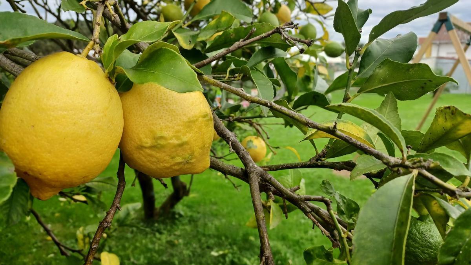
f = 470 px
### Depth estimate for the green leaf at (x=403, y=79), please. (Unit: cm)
Around 46.3 cm

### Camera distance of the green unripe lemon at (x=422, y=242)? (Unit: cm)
Around 41.7 cm

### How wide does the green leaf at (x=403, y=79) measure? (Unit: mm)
Around 36 mm

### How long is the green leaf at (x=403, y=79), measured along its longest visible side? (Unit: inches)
Around 3.6 in

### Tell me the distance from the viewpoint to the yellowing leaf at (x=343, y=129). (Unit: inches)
Around 15.7 in

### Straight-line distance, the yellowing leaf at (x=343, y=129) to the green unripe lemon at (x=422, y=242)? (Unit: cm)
Around 12.7 cm

